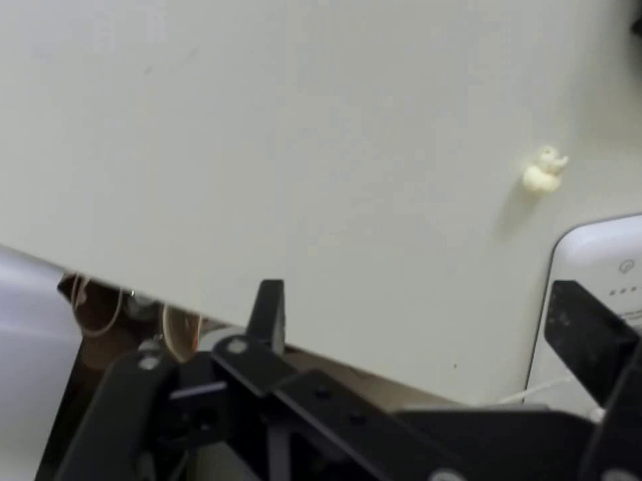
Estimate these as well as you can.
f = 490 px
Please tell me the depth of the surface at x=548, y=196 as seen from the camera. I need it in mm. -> 239
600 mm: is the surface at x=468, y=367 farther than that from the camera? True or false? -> False
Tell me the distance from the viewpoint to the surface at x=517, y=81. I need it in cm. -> 20.3
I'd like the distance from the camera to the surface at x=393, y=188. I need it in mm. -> 224
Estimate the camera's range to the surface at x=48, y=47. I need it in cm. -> 16.9
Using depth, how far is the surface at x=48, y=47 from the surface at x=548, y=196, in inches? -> 8.7
